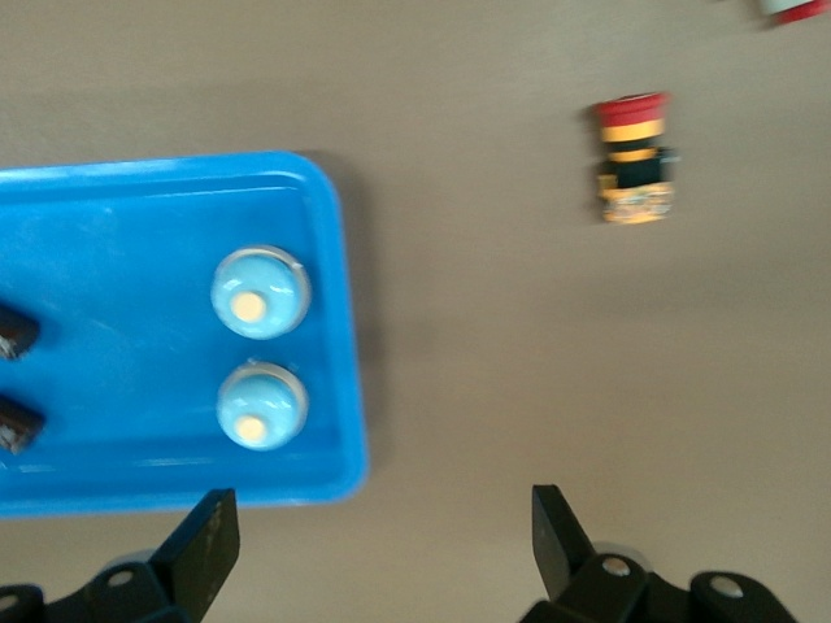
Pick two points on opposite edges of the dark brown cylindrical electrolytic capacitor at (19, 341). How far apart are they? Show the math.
Physical size ≈ 3.2 cm
Opposite edges: (19, 313), (19, 357)
Size in the image = 357 - 313 = 44 px
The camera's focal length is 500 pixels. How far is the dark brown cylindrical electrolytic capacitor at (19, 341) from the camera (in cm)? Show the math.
Depth = focal length · physical size / size in the image = 500 · 3.2 / 44 = 36.4 cm
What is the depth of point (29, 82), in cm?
32.0
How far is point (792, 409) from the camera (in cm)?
40.5
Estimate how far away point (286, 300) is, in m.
0.331
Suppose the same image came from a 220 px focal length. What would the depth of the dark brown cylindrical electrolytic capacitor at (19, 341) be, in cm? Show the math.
Depth = focal length · physical size / size in the image = 220 · 3.2 / 44 = 16.0 cm
